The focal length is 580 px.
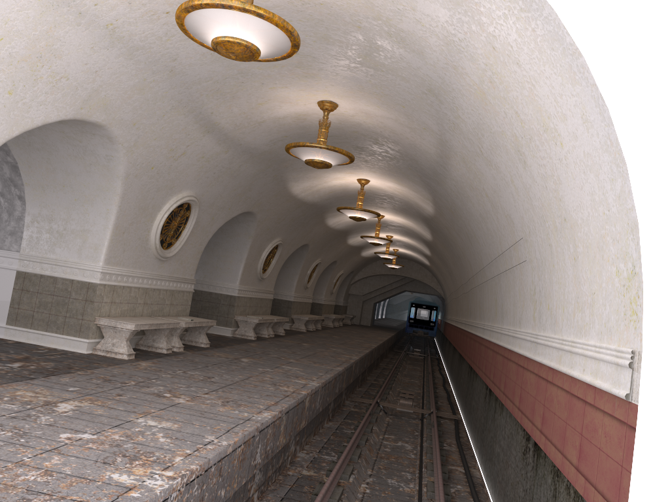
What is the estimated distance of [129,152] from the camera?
298 inches

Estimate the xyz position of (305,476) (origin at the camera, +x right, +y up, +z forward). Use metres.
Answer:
(-0.38, -2.87, 7.36)

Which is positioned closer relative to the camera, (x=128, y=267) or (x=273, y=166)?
(x=128, y=267)

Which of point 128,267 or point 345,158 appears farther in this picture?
point 128,267

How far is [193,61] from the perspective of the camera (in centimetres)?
666

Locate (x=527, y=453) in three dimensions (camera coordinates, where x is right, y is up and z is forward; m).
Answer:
(1.93, -2.03, 5.80)

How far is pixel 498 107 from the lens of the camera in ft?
16.2

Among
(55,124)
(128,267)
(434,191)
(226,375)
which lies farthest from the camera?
(434,191)

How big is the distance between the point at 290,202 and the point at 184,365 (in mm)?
6304

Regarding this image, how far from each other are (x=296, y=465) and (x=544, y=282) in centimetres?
433

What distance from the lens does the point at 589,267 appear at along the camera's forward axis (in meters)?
3.87

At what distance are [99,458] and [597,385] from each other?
3155 millimetres

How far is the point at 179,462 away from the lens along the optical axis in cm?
395

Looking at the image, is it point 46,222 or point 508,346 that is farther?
point 46,222

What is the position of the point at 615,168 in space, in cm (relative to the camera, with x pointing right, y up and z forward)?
(152, 45, 316)

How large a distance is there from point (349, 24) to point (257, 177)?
575 cm

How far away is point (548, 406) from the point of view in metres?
4.76

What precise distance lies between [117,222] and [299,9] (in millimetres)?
4180

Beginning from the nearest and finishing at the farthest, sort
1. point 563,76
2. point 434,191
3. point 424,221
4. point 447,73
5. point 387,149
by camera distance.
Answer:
point 563,76 → point 447,73 → point 387,149 → point 434,191 → point 424,221

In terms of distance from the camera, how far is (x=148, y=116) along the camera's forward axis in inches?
285

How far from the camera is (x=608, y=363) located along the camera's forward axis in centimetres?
335

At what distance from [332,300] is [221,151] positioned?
19.1 meters

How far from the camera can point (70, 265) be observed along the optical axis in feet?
26.7
